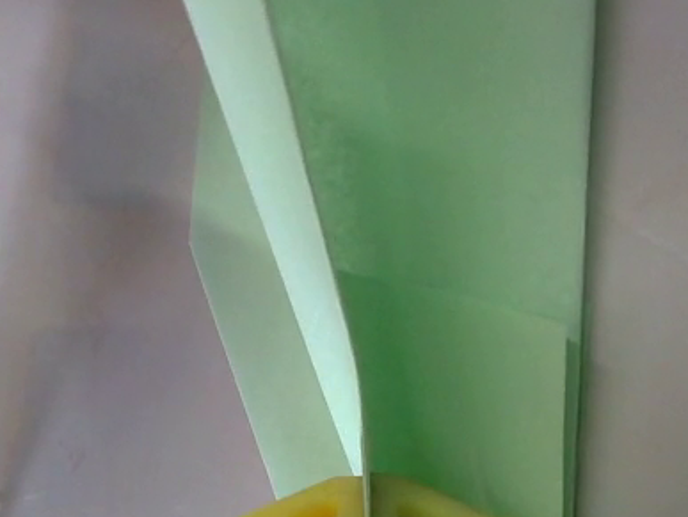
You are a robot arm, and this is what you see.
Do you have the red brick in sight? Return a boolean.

False

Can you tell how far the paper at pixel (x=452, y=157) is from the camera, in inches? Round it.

3

